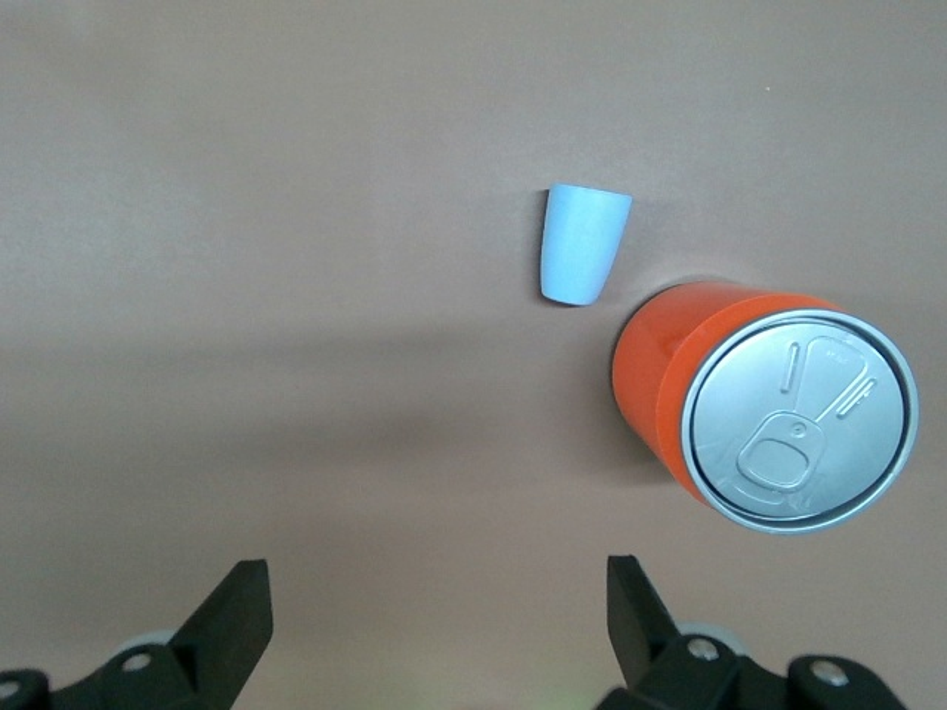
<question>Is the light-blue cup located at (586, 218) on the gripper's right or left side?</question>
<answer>right</answer>
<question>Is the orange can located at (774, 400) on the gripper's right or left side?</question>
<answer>right</answer>
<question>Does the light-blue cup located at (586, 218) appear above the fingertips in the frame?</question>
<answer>yes</answer>
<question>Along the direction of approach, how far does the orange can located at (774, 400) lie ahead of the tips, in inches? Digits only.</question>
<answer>10.6</answer>
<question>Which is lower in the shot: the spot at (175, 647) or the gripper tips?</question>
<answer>the spot at (175, 647)</answer>
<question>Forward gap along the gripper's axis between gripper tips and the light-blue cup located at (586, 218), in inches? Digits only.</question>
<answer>15.1</answer>
